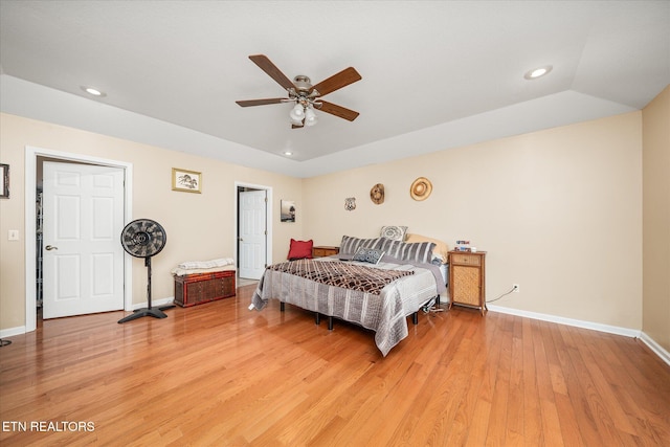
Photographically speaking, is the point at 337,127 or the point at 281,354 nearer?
the point at 281,354

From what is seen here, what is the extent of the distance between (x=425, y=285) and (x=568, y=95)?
96.6 inches

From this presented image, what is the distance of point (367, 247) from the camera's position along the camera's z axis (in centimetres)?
396

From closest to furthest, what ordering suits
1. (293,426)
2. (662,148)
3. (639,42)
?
(293,426)
(639,42)
(662,148)

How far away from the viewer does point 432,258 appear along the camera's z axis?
3365mm

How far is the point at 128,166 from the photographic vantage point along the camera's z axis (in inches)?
130

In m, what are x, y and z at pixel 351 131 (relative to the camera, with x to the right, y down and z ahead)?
(0.23, -1.31, 3.39)

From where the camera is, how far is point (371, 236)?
4633 millimetres

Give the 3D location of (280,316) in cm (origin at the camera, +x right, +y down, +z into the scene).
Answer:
(-71, 121, 309)

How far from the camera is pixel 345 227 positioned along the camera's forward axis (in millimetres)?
5031

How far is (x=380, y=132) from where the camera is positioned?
3.41m

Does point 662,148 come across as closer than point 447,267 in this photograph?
Yes

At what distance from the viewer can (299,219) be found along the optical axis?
579 centimetres

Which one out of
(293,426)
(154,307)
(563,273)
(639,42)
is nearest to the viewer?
(293,426)

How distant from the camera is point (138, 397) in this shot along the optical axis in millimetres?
1624

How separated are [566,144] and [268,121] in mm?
3649

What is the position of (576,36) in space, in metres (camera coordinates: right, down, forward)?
(1.69, -1.31, 1.67)

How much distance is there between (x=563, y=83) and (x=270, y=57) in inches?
106

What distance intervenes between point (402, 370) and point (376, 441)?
725 millimetres

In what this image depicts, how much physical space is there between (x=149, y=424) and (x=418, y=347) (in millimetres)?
2110

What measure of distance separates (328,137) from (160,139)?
239 cm

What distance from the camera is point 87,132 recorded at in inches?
118

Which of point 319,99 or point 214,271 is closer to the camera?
point 319,99
